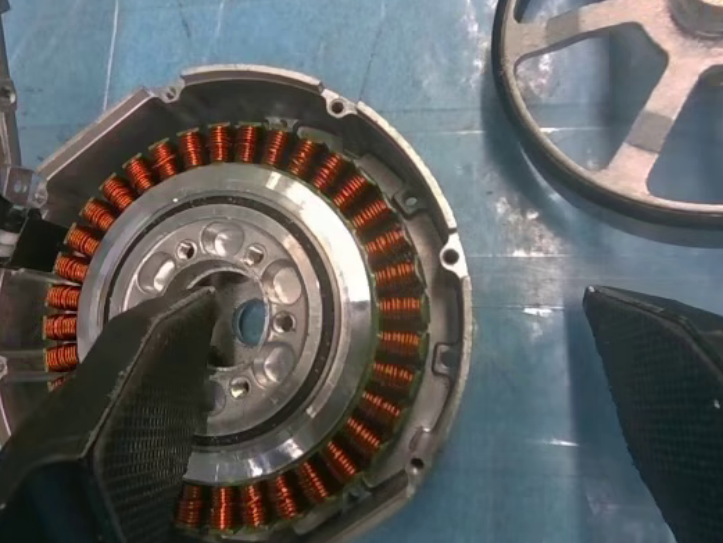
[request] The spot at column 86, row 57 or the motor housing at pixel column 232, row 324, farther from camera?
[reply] The spot at column 86, row 57.
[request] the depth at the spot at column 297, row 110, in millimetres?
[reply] 106 millimetres.
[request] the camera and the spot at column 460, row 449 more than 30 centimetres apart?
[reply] No.
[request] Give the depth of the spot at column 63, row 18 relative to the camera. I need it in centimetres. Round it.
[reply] 15 centimetres.
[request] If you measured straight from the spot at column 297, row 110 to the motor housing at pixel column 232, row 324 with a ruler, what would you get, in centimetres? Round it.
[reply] 4 centimetres.
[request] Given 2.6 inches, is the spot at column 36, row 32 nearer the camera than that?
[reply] No.
